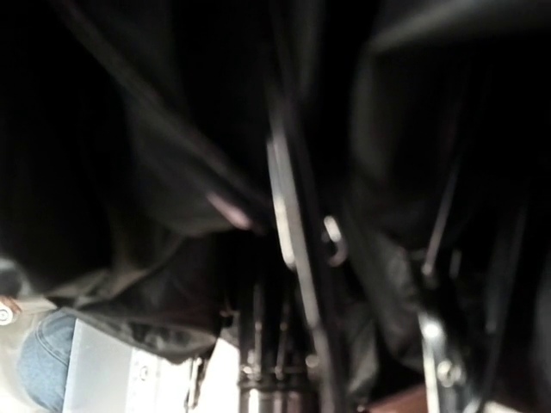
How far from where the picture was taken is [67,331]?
71.7 centimetres

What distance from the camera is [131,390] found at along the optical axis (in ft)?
1.005

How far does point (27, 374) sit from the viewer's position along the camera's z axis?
2.201ft

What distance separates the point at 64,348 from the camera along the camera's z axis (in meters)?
0.696

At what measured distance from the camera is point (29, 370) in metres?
0.673

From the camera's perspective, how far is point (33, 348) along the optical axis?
0.687 m

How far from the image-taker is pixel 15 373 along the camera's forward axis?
2.192ft
